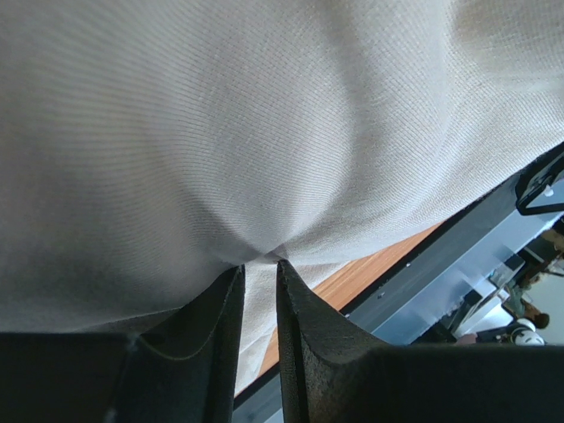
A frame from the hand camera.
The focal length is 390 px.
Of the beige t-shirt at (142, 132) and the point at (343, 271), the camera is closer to the beige t-shirt at (142, 132).
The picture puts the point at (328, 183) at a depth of 15 cm.
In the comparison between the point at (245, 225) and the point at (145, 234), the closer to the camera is the point at (145, 234).
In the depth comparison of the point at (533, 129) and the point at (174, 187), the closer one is the point at (174, 187).
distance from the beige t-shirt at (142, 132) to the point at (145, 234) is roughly 3 cm
